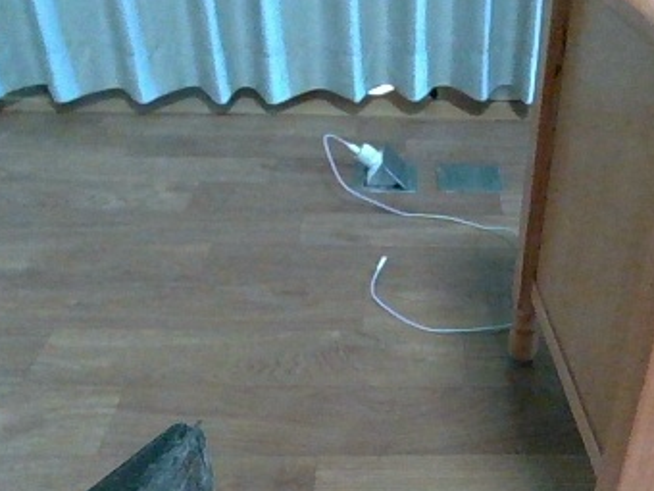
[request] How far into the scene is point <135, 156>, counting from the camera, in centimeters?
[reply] 160.8 centimeters, roughly.
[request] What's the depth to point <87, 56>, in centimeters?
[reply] Maybe 177.5 centimeters.
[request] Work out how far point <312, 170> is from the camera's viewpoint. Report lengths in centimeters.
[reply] Around 152.7 centimeters.
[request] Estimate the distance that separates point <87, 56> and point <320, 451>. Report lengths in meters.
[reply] I get 1.235 meters.
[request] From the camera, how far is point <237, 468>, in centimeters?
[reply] The depth is 82.5 centimeters.
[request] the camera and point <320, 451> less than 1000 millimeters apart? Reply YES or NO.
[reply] YES
